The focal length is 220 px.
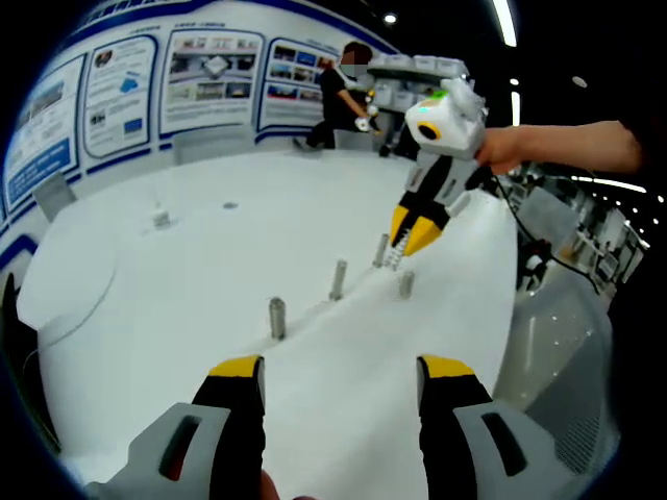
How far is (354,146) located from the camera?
1.509 meters

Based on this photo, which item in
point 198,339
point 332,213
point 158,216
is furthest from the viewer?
point 332,213

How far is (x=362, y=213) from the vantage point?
0.541m

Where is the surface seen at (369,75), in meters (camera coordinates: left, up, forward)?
(-0.460, 2.556, 2.360)

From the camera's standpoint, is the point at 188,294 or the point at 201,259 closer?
the point at 188,294

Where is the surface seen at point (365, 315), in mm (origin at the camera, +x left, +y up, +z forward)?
(-36, -77, 278)

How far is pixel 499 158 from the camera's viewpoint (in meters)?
0.197

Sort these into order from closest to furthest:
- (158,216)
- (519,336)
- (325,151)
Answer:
(519,336) < (158,216) < (325,151)

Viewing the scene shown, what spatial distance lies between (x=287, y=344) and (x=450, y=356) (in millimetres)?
203

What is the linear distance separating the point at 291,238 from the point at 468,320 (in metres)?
0.334

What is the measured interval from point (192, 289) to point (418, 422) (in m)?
0.319

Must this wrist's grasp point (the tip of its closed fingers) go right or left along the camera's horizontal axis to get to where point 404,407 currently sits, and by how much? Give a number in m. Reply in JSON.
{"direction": "right", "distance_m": 0.065}

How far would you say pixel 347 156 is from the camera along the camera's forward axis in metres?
1.210

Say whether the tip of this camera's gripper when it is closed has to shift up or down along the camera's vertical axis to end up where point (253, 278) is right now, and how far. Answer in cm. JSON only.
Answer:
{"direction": "up", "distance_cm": 2.6}

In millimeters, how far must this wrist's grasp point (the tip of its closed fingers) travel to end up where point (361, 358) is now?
124

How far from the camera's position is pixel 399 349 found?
0.788ft

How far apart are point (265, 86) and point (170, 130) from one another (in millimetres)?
1018

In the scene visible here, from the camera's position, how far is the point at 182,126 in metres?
1.347

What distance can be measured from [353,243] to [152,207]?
0.511m

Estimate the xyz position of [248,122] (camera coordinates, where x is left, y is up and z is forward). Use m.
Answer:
(0.885, 1.329, 1.801)

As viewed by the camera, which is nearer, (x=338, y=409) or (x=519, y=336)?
(x=338, y=409)

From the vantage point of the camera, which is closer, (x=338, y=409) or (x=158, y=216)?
(x=338, y=409)

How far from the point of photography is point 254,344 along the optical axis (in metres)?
0.216

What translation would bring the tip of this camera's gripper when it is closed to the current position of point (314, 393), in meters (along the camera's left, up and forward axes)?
(0.026, -0.075, 0.068)

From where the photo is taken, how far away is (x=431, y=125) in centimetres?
17.4

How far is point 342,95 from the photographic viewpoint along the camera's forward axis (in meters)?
1.213

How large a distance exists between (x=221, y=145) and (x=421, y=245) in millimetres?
1031
